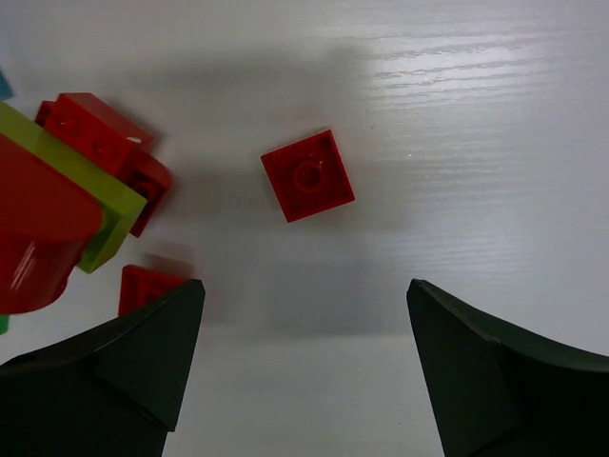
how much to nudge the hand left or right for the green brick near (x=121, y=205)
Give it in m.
Left 0.067 m
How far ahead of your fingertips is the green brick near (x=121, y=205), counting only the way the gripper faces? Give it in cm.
Approx. 1.7 cm
